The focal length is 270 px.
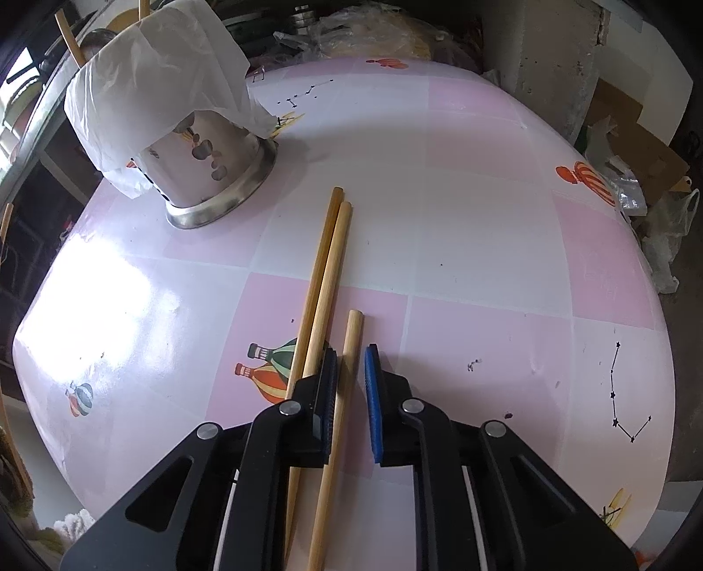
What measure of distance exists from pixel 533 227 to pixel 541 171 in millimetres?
68

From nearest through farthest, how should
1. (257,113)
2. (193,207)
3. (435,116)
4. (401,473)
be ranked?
(401,473) < (257,113) < (193,207) < (435,116)

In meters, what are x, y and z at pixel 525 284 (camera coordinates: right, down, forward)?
(0.101, -0.003, 0.130)

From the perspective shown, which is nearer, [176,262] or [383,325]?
[383,325]

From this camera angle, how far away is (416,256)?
0.15m

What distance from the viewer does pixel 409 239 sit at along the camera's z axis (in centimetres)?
15.4

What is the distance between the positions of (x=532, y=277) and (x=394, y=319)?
8.7 cm

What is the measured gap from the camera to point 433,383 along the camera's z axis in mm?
120

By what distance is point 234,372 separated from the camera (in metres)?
0.14

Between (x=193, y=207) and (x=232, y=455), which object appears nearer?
(x=232, y=455)

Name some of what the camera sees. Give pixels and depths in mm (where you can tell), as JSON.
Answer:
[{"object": "short chopstick", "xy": [340, 413]}, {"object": "table", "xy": [483, 229], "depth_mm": 149}, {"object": "cardboard box", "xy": [636, 136]}]

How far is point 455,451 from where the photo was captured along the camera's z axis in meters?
0.06

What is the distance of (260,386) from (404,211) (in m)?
0.13

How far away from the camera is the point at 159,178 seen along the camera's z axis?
0.497 ft

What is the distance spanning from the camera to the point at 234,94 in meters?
0.13

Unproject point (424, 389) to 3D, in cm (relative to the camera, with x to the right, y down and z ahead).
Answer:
(3.6, 4.7, 11.9)

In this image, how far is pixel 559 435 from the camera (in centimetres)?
9.3

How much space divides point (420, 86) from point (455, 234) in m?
0.22
